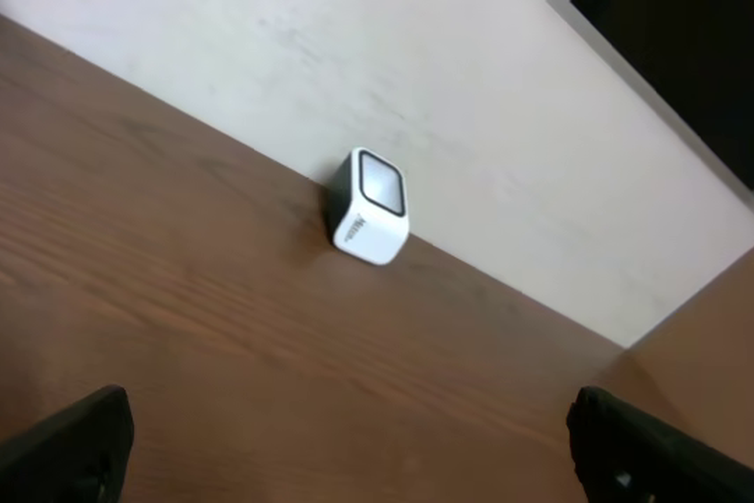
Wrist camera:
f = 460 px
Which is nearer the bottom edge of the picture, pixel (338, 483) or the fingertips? Pixel (338, 483) is closer to the bottom edge than the fingertips.
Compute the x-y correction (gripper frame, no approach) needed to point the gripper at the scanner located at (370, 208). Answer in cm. Move 2.7 centimetres to the right and 11.2 centimetres down.
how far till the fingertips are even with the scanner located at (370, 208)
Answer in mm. Close to 417 millimetres.
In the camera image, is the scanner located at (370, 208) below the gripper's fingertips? No.
